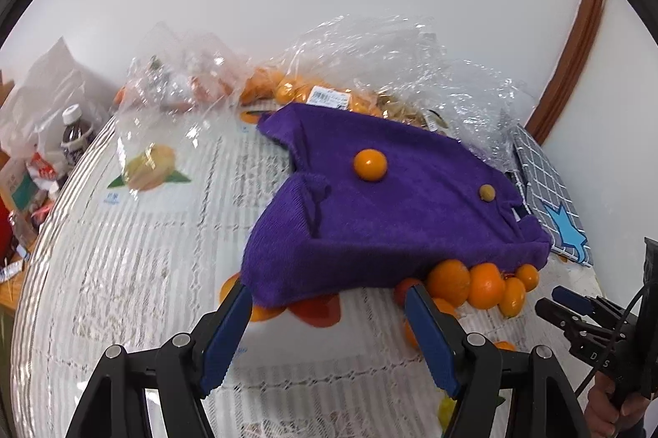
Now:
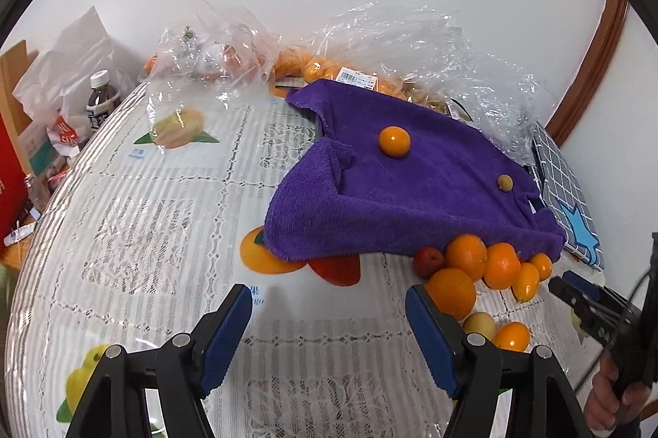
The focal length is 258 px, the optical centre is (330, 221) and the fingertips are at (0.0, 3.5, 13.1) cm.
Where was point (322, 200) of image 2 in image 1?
[297, 245]
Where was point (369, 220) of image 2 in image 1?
[346, 257]
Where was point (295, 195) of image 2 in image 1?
[268, 241]
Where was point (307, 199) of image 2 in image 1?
[281, 245]
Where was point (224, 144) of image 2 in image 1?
[197, 183]
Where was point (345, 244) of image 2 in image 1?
[323, 284]
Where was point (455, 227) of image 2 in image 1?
[436, 252]
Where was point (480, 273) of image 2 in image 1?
[463, 297]
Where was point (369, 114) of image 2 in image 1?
[343, 135]
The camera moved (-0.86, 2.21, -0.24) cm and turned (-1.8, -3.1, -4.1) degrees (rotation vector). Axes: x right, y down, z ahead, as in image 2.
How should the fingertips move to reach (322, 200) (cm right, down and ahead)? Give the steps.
Match in image 1: (297, 245)
Lens distortion: small
With the camera's turn undone = (297, 245) rotated by (1.8, 3.1, 4.1) degrees = (310, 235)
Disparity in y = 235 - 200 = 35 px
Pixels from centre = 235 - 221 = 14 px
Depth = (focal length * move down - pixels from centre * move ahead) / disparity = (258 * 2.21 - 14 * (-0.24)) / 35 = (570.18 - (-3.36)) / 35 = 573.54 / 35 = 16.4 cm
Right of the camera = (x - centre x) * depth / focal length = (322 - 330) * 16.4 / 258 = -0.5 cm
Down from the camera = (y - centre y) * depth / focal length = (200 - 221) * 16.4 / 258 = -1.3 cm
Offset = (right, down, depth) - fingertips = (-0.5, -1.3, 16.4) - (0.0, 3.5, 13.1) = (-0.5, -4.8, 3.3) cm
Between the fingers? no
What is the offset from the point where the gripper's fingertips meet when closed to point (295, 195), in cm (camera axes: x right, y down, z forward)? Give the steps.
Match in image 1: (268, 241)
Lens distortion: small
With the camera's turn undone = (268, 241) rotated by (1.8, 3.1, 4.1) degrees = (282, 229)
Disparity in y = 229 - 195 = 34 px
Pixels from centre = 229 - 221 = 8 px
Depth = (focal length * move down - pixels from centre * move ahead) / disparity = (258 * 2.21 - 8 * (-0.24)) / 34 = (570.18 - (-1.92)) / 34 = 572.1 / 34 = 16.8 cm
Right of the camera = (x - centre x) * depth / focal length = (295 - 330) * 16.8 / 258 = -2.3 cm
Down from the camera = (y - centre y) * depth / focal length = (195 - 221) * 16.8 / 258 = -1.7 cm
Offset = (right, down, depth) - fingertips = (-2.3, -1.7, 16.8) - (0.0, 3.5, 13.1) = (-2.3, -5.2, 3.7) cm
Between the fingers? no
